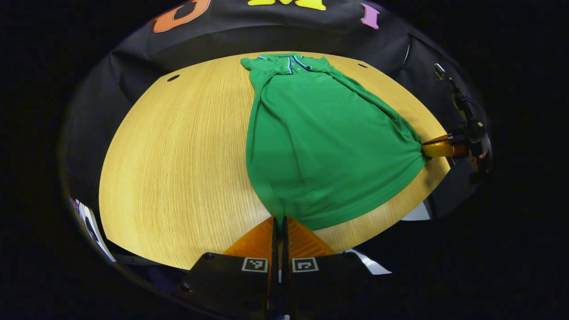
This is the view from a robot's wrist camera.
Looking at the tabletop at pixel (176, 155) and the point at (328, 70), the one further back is the point at (328, 70).
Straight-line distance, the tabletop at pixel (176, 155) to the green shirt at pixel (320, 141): 210 mm.
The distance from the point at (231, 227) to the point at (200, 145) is 133 mm.
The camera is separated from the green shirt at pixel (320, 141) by 187 mm.
